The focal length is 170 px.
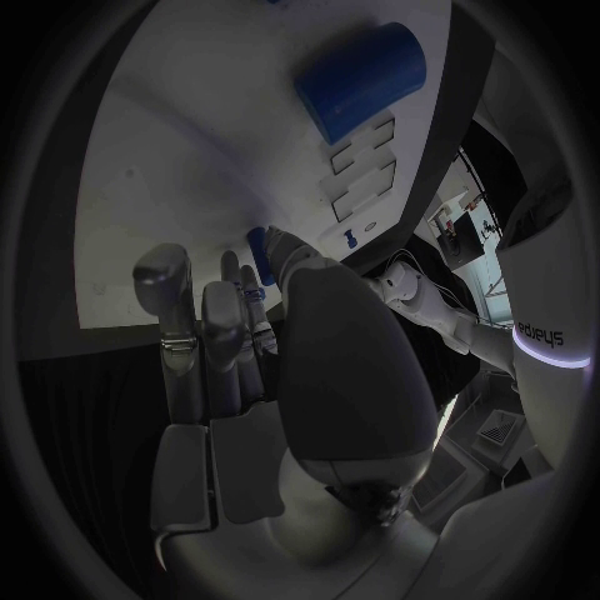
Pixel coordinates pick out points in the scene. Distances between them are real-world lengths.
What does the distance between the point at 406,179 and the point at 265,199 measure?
0.650 ft

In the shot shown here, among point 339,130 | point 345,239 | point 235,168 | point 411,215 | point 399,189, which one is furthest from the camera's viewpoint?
point 411,215

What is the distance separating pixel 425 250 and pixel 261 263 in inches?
62.36

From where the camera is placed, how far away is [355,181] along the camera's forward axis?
4.93 inches

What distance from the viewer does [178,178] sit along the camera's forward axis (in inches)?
2.49

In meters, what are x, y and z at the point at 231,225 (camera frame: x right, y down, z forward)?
(-0.047, -0.043, 0.113)

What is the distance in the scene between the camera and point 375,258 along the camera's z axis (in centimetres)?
52.7

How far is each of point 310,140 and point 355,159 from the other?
0.038 m

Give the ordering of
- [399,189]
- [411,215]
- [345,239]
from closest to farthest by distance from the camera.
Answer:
1. [399,189]
2. [345,239]
3. [411,215]

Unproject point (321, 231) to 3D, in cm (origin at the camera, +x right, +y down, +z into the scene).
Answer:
(3.4, -7.1, 21.3)

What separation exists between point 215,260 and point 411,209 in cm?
37.2

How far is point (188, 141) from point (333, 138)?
67mm

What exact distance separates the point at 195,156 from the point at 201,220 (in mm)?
38

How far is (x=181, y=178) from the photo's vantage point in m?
0.065

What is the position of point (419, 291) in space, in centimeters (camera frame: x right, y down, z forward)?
(34.9, -1.8, 40.3)

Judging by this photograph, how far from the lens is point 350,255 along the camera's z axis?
37.1 cm

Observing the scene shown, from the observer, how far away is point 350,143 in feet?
0.316

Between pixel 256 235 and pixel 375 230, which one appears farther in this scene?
pixel 375 230

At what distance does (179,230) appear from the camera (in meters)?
0.089

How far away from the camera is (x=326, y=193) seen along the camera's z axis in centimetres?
13.3

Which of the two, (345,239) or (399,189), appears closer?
(399,189)

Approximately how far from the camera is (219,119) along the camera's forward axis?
0.199 feet
